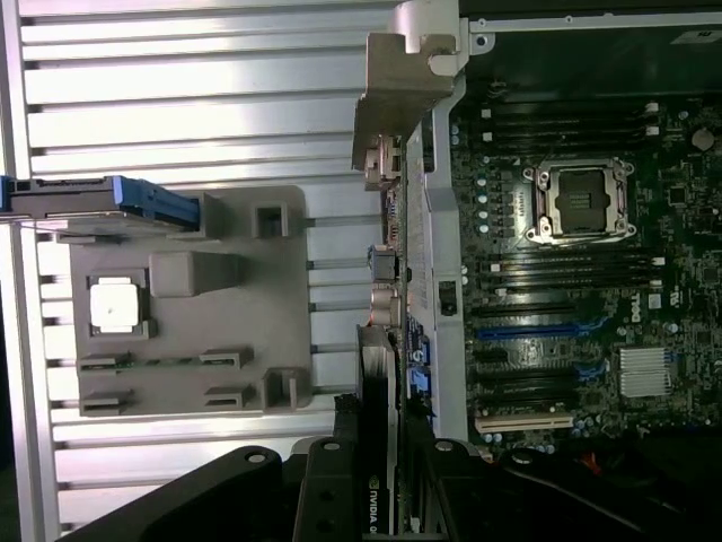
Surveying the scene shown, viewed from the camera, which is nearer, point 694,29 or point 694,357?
point 694,29

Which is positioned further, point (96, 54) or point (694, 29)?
point (96, 54)

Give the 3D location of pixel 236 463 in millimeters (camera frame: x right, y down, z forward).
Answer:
(-28, 43, 100)

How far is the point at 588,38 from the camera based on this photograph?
0.267 meters

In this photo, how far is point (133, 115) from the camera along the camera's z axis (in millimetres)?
414

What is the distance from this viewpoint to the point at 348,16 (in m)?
0.410

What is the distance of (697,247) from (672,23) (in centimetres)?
23.6

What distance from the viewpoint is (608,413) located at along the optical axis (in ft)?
1.344

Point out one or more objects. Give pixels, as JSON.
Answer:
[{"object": "gpu", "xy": [378, 390]}]

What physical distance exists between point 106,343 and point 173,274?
19.3 centimetres

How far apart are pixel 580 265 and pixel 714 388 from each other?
0.570 ft

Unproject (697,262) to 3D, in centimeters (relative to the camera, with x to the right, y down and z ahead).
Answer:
(31.2, -1.3, 40.6)

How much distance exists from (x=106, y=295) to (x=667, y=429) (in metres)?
0.530

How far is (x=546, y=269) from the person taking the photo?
0.402 metres

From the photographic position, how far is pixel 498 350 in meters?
0.405

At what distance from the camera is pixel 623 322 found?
40.7 cm

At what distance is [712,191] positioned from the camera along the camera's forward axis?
40.4 centimetres
